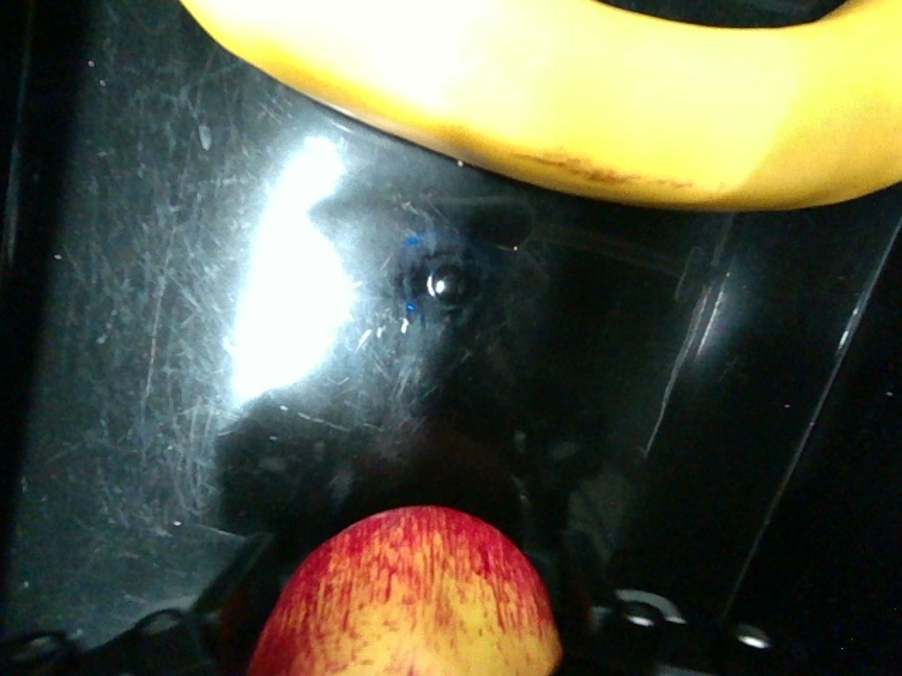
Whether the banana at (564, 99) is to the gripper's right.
Yep.
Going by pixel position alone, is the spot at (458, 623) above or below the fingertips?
Below.
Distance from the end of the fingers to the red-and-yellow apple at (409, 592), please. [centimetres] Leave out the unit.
6.3
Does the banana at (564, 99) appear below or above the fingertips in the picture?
Above.
